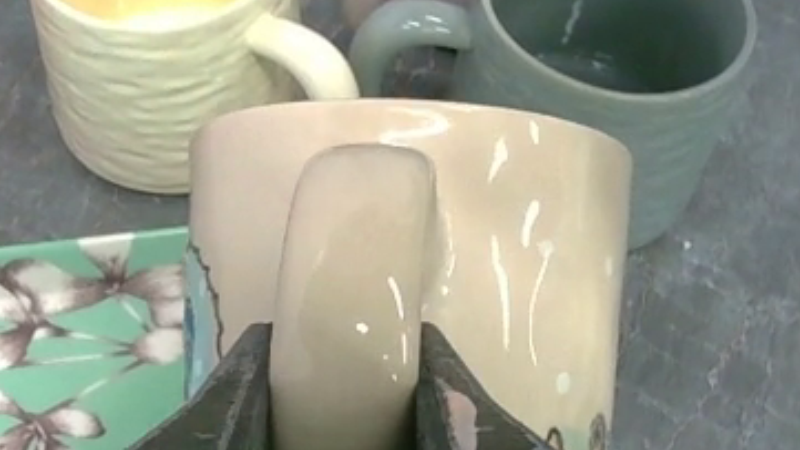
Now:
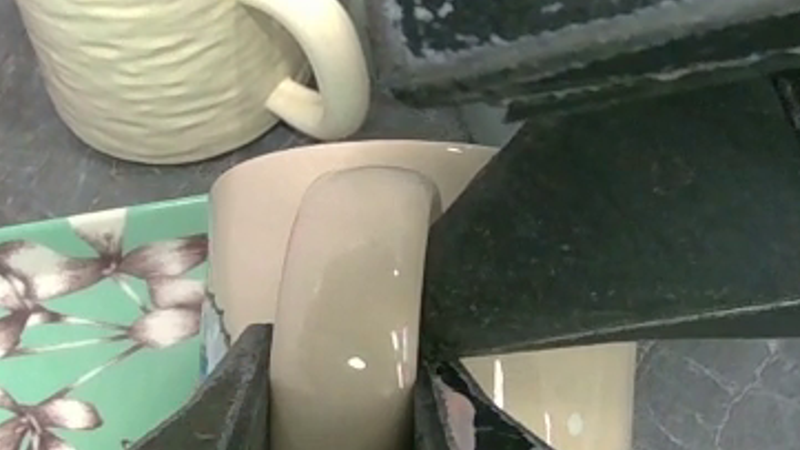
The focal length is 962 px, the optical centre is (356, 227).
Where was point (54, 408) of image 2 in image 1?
[59, 417]
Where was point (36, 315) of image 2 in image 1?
[42, 330]
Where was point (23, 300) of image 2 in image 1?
[29, 314]
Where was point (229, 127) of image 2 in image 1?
hidden
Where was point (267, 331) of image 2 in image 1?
on the gripper
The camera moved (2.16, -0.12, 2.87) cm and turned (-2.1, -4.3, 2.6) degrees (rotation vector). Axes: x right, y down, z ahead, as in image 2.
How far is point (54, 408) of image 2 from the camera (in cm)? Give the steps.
In image 1: (59, 417)
Lens distortion: small
Corrected for the turn = (59, 417) rotated by (2.1, 4.3, -2.6) degrees = (146, 389)
Shift in x = 146 − 54 = 92 px
Pixels from centre = 146 − 356 = -210 px
Depth = (focal length × move right − pixels from centre × move ahead) / shift = (962 × 2.16 − (-210) × 2.87) / 92 = (2077.92 − (-602.7)) / 92 = 2680.62 / 92 = 29.1 cm
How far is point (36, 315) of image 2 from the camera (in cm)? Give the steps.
In image 1: (42, 330)
Lens distortion: small
Corrected for the turn = (42, 330) rotated by (2.1, 4.3, -2.6) degrees = (125, 305)
Shift in x = 125 − 36 = 89 px
Pixels from centre = 125 − 356 = -231 px
Depth = (focal length × move right − pixels from centre × move ahead) / shift = (962 × 2.16 − (-231) × 2.87) / 89 = (2077.92 − (-662.97)) / 89 = 2740.89 / 89 = 30.8 cm
